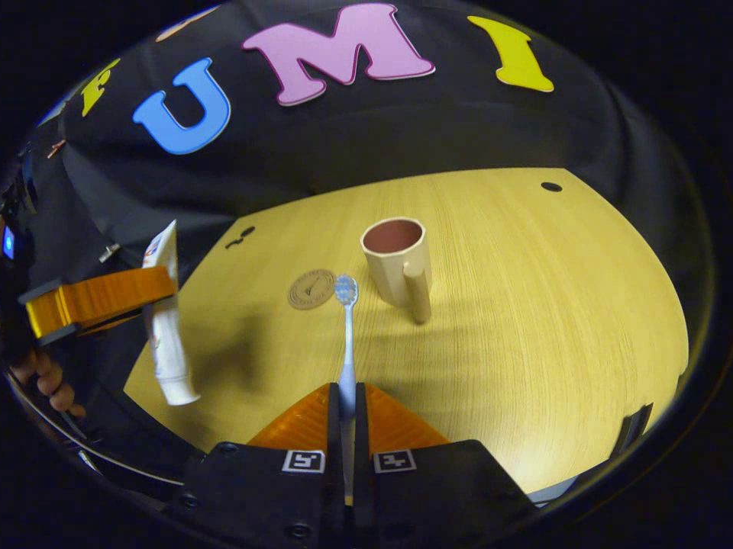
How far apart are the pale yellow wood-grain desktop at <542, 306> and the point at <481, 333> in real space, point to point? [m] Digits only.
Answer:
0.092
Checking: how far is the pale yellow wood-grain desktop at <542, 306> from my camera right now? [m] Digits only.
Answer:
0.242
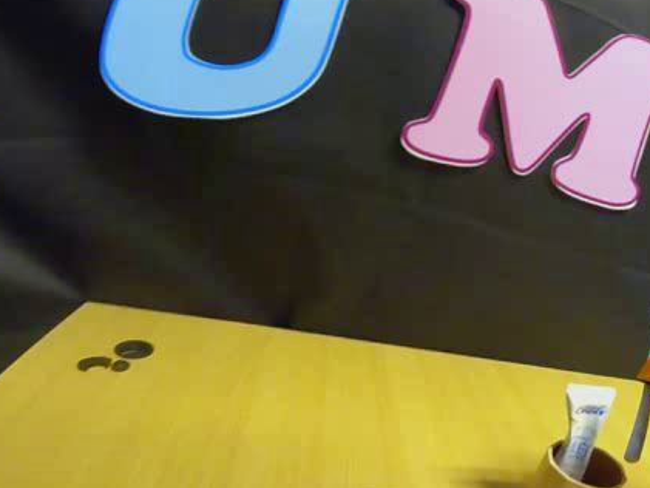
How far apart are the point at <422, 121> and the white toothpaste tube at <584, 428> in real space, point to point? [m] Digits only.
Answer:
0.457
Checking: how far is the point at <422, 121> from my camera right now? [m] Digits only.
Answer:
0.618
